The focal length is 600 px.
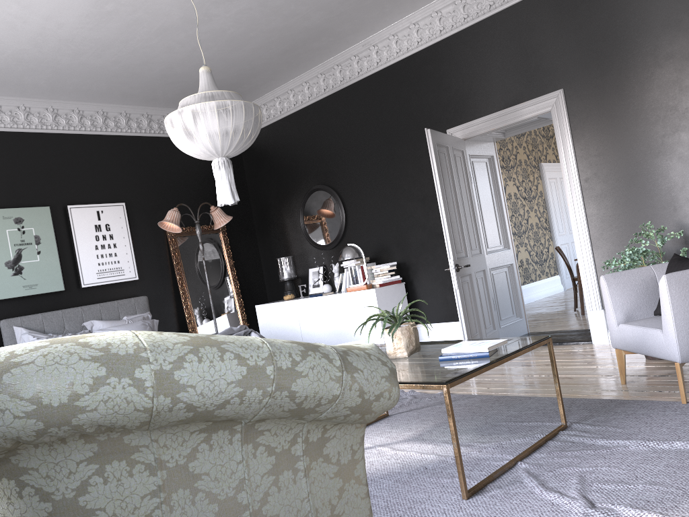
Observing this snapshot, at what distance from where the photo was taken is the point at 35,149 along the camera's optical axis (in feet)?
24.2

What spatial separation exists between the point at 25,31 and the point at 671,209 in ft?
20.2

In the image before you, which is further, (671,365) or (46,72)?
(46,72)

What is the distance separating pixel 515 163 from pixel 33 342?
10.7m

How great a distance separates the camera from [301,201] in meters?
8.72

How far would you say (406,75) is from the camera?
713cm

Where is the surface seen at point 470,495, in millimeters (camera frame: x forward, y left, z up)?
(2813, -595, -1059)

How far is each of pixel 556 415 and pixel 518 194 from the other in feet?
25.2

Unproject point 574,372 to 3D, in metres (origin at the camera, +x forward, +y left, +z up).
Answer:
(4.91, -1.89, -0.84)

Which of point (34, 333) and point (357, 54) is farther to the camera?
point (357, 54)

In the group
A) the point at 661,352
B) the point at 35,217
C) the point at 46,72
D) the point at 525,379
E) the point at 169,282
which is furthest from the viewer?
the point at 169,282

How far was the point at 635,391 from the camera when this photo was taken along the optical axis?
160 inches

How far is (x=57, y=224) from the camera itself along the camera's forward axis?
7445 mm

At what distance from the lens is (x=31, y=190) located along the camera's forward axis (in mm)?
7274

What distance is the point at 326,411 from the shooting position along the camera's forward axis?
5.20ft

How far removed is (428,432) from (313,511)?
7.82ft

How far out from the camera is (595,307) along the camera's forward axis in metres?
5.88

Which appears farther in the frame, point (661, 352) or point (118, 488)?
point (661, 352)

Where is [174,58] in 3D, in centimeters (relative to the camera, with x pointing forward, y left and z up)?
(686, 195, 244)

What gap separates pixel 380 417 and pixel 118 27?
4510 millimetres

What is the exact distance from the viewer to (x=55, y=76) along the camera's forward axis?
6.77m

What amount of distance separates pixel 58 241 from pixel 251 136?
3910 millimetres

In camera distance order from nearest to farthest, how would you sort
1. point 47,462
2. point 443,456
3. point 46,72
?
point 47,462 < point 443,456 < point 46,72
